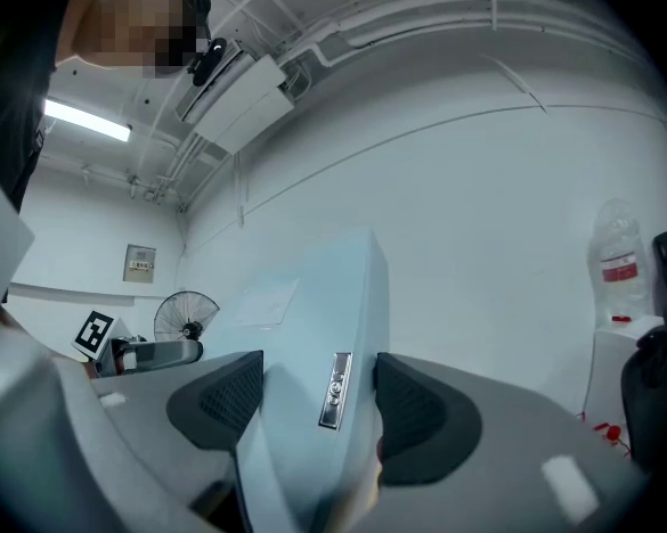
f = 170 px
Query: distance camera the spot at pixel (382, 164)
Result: 3.2ft
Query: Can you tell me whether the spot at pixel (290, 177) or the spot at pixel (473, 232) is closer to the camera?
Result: the spot at pixel (473, 232)
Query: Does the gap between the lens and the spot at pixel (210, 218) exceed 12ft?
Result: no
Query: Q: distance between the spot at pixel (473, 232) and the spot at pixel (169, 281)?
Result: 11.7ft
